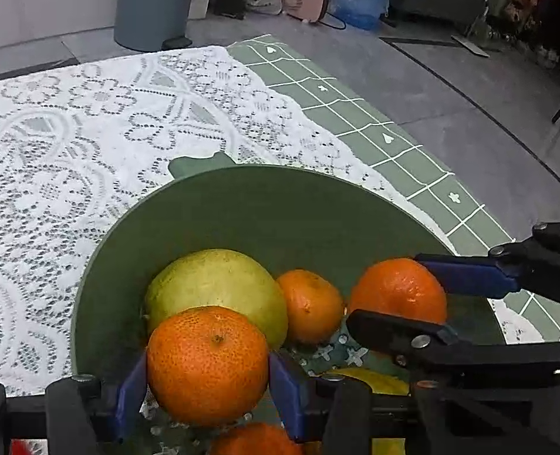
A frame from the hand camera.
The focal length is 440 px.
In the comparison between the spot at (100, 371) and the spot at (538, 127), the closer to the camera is the spot at (100, 371).
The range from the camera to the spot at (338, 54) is 1.771 m.
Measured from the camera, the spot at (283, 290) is 0.235 m away.
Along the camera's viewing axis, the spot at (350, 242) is 0.250 m out.
